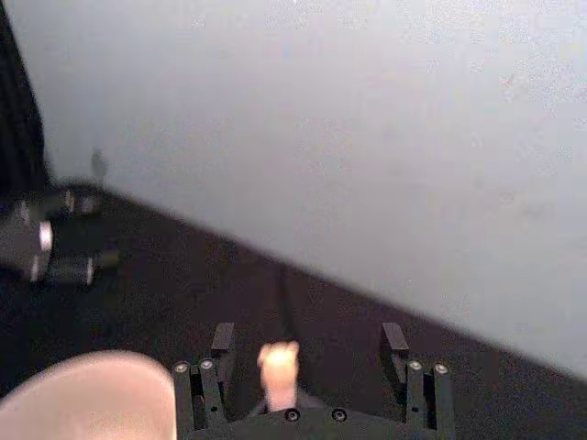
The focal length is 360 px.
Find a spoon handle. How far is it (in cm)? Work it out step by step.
Location: (279, 372)
Edges: (260, 376), (297, 376)
Span in pixels = 297 - 260 = 37 px
Real span: about 2.0 cm
Distance from the camera = focal length * real span / span in pixels = 360 * 2.0 / 37 = 19.5 cm
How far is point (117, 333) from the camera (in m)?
0.408
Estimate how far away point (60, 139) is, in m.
0.815
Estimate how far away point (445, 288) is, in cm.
43.8
